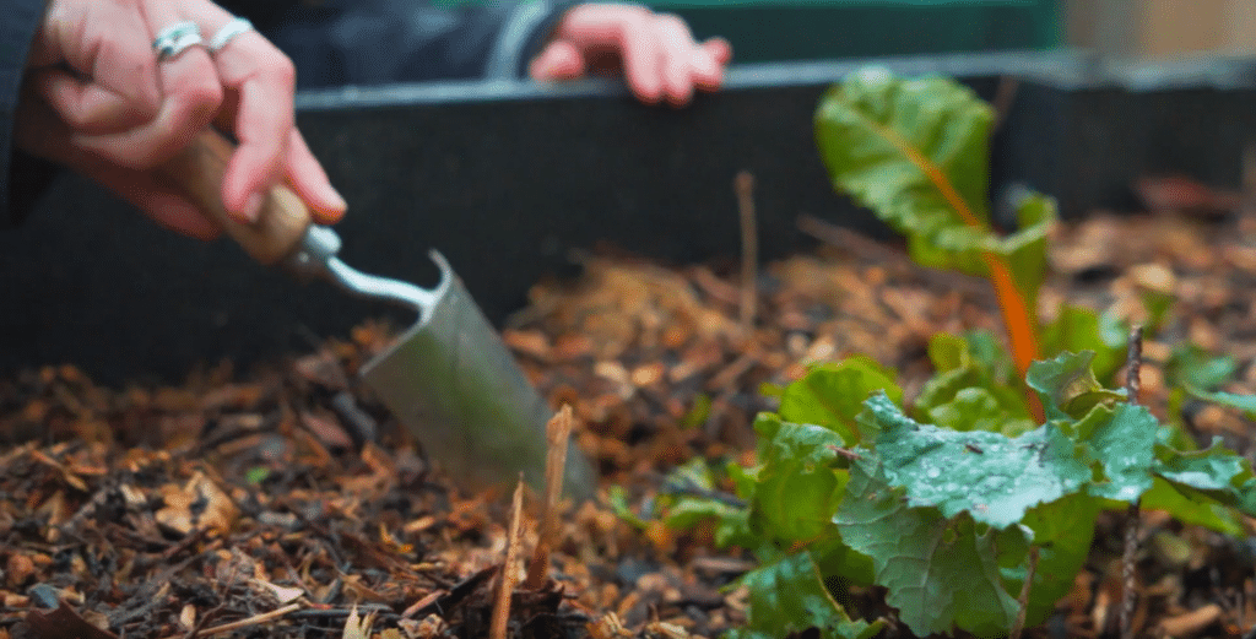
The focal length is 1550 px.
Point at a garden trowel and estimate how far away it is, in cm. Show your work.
Pixel: (426, 357)
Edges: (193, 146), (588, 496)
Size in the image = sqrt((588 - 193)^2 + (496 - 146)^2) = 528 px
Real size ≈ 23.4 cm
Depth = focal length * real size / size in the image = 1550 * 23.4 / 528 = 68.7 cm
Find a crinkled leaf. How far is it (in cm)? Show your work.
Pixel: (976, 467)
Edges: (878, 449), (1084, 485)
Size in the image = sqrt((1084 - 878)^2 + (485 - 449)^2) = 209 px
Real size ≈ 7.1 cm
Depth = focal length * real size / size in the image = 1550 * 7.1 / 209 = 52.7 cm
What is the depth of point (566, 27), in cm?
100.0
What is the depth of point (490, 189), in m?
0.87
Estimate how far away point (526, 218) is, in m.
0.90
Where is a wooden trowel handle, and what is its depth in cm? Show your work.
Pixel: (209, 199)
Edges: (179, 152), (296, 248)
Size in the image = sqrt((296 - 179)^2 + (248 - 152)^2) = 151 px
Real size ≈ 6.3 cm
Depth = focal length * real size / size in the image = 1550 * 6.3 / 151 = 64.7 cm
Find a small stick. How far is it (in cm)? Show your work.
Pixel: (552, 494)
Edges: (535, 589), (564, 405)
Size in the image = sqrt((564 - 535)^2 + (589 - 405)^2) = 186 px
Real size ≈ 6.9 cm
Depth = focal length * real size / size in the image = 1550 * 6.9 / 186 = 57.5 cm
